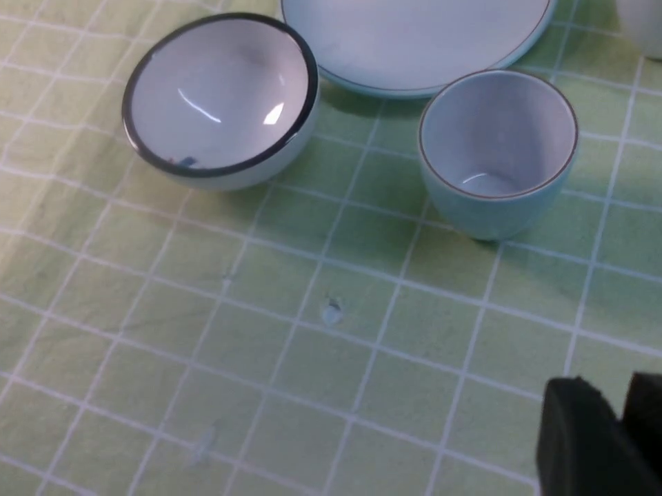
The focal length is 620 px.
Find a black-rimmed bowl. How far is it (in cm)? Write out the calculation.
Pixel: (219, 103)
Edge pixels: (123, 101), (318, 101)
Apparent span = 318 - 123 = 195 px
True span ≈ 11.4 cm
Depth = focal length × true span / apparent span = 620 × 11.4 / 195 = 36.2 cm
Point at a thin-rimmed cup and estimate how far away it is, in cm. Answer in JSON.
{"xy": [499, 152], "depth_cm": 34.9}
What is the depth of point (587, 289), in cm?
33.3
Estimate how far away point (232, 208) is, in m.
0.383
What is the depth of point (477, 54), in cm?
39.4
